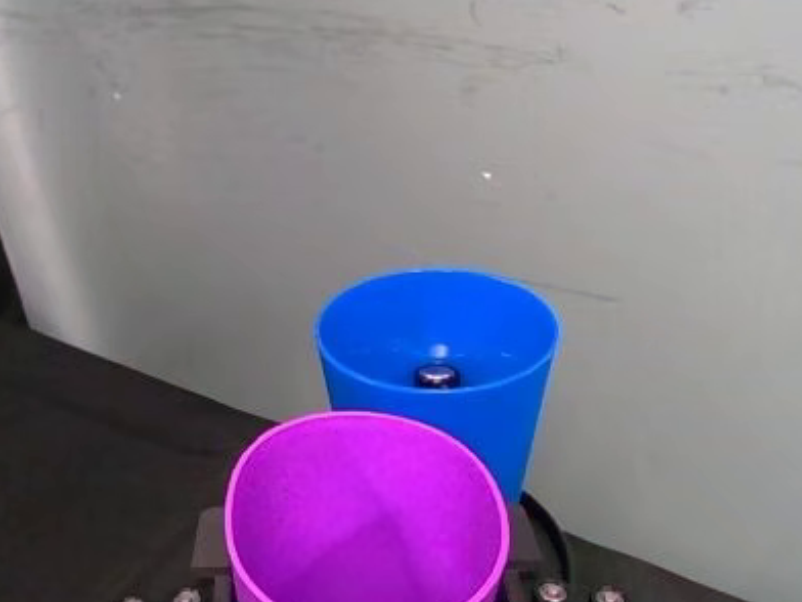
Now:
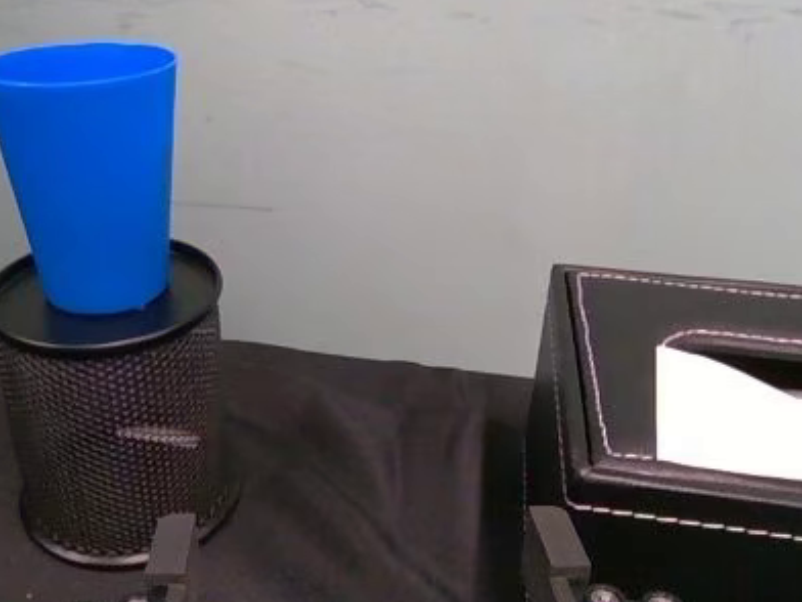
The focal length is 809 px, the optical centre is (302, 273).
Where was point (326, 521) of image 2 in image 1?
out of view
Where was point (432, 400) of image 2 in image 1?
out of view
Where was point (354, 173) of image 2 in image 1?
[727, 273]
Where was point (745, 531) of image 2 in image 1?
out of view
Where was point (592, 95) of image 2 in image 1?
out of view
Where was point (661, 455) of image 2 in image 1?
out of view
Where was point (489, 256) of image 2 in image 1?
out of view
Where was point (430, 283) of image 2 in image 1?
out of view
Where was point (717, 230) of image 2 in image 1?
out of view
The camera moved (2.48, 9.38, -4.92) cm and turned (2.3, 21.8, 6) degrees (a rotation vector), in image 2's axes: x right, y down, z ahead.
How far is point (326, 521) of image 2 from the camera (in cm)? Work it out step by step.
In image 1: out of view, so can't triangulate
Depth by eye ≈ 32.1 cm
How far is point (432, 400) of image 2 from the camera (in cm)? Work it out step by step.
In image 1: out of view, so can't triangulate
Depth by eye ≈ 39.2 cm
